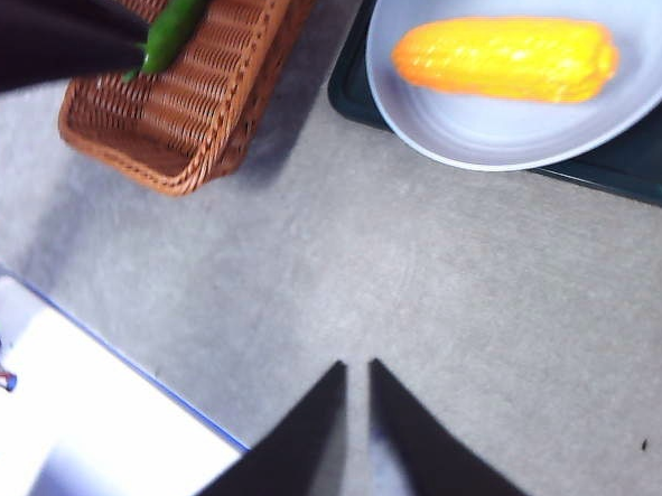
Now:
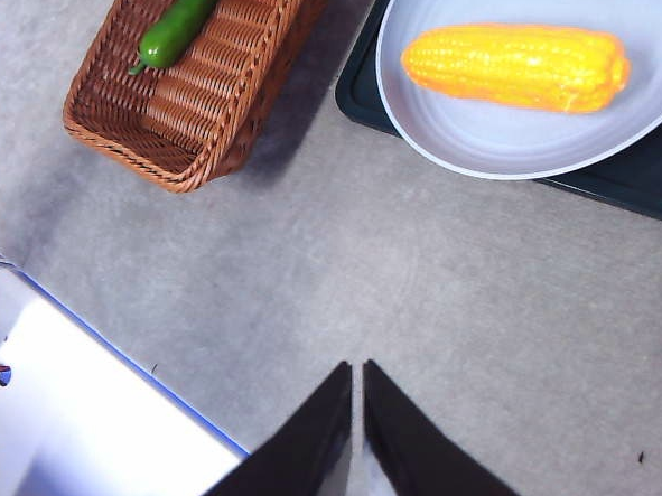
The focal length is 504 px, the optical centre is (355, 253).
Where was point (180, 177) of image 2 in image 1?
[176, 181]
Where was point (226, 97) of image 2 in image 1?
[219, 100]
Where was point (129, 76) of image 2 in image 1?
[122, 83]
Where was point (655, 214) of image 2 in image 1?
[651, 200]
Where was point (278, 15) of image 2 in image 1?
[266, 16]
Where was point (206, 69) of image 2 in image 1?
[198, 73]
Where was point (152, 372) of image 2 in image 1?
[156, 375]
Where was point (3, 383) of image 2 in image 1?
[9, 389]
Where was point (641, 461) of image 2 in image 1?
[644, 449]
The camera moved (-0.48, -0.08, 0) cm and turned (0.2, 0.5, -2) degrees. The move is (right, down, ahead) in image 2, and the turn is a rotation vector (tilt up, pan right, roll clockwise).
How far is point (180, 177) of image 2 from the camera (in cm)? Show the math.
Same point in image 1: (176, 181)
Lens distortion: small
Corrected for the turn = (176, 181) rotated by (-0.2, -0.5, 2) degrees = (174, 176)
Shift in x = 174 - 180 = -6 px, too small to triangulate
Depth by eye ≈ 36.1 cm
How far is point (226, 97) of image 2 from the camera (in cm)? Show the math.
Same point in image 1: (219, 100)
Lens distortion: small
Corrected for the turn = (219, 100) rotated by (-0.2, -0.5, 2) degrees = (220, 97)
Shift in x = 220 - 226 = -6 px, too small to triangulate
Depth by eye ≈ 43.1 cm
